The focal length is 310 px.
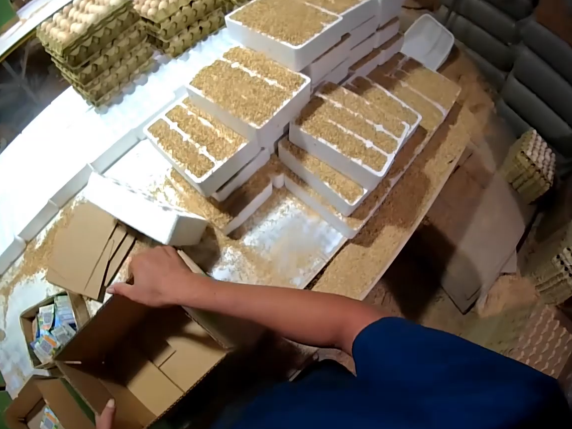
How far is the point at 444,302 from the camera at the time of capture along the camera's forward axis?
4.433 ft

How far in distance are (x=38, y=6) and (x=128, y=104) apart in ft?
6.81

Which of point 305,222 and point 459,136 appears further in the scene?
point 459,136

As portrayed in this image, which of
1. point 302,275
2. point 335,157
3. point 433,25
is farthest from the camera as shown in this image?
point 433,25

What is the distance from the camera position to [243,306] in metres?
0.39

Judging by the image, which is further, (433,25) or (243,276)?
(433,25)

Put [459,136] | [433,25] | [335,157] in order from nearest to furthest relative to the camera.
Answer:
[335,157] → [459,136] → [433,25]

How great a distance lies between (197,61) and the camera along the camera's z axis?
974 mm

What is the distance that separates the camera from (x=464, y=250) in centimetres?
132.5

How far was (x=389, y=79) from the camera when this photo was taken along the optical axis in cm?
93.0

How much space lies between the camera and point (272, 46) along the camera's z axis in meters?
0.60

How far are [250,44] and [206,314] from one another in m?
0.61

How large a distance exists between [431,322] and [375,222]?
878 mm

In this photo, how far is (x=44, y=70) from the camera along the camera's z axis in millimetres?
1912

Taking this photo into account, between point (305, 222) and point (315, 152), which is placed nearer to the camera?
point (315, 152)

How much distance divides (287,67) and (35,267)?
948 millimetres

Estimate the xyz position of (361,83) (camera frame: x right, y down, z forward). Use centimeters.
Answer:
(22.4, -37.1, 80.5)

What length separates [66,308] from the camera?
24.02 inches

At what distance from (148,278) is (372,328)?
0.999 ft

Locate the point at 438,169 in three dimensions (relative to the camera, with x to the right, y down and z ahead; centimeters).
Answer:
(49.9, -13.8, 89.7)

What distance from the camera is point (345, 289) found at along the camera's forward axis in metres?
0.75

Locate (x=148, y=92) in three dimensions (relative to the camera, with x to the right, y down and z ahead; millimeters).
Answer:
(-473, -424, 923)

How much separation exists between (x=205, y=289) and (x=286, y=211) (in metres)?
0.45
